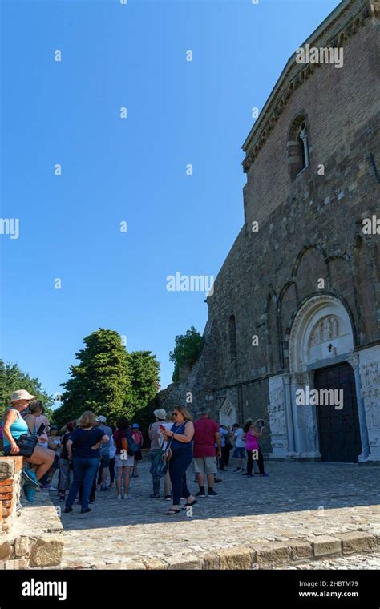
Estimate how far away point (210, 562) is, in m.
4.012
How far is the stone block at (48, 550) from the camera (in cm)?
377.1
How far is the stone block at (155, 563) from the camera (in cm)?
386.2
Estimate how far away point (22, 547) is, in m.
3.715
